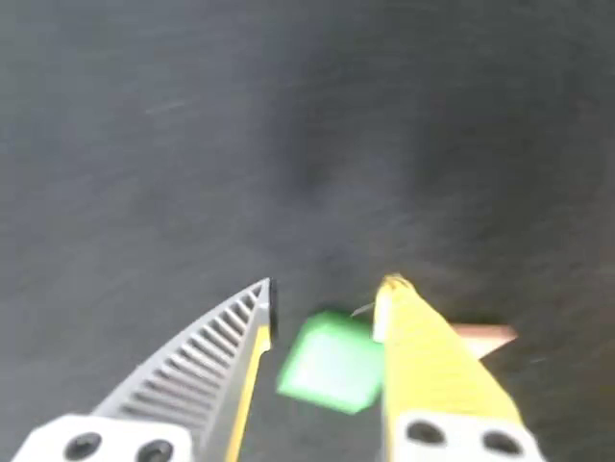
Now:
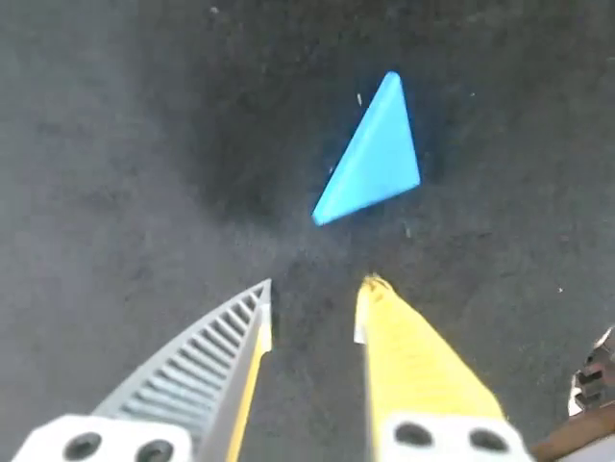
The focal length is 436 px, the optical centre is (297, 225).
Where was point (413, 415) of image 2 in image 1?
on the gripper
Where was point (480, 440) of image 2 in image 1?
on the gripper
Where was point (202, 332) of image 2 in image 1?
on the gripper
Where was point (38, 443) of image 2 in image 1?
on the gripper
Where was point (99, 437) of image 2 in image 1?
on the gripper
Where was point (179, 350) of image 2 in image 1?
on the gripper
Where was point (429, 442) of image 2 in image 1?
on the gripper
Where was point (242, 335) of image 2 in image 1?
on the gripper
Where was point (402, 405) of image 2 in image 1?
on the gripper
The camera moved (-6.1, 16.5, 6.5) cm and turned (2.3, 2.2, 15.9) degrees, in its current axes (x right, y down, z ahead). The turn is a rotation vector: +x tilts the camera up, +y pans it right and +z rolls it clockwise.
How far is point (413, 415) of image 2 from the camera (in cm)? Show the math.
Match in image 1: it moves with the camera, so can't triangulate
Depth by eye ≈ 7.6 cm
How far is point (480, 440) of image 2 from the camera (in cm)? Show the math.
Match in image 1: it moves with the camera, so can't triangulate
Depth by eye ≈ 7.3 cm
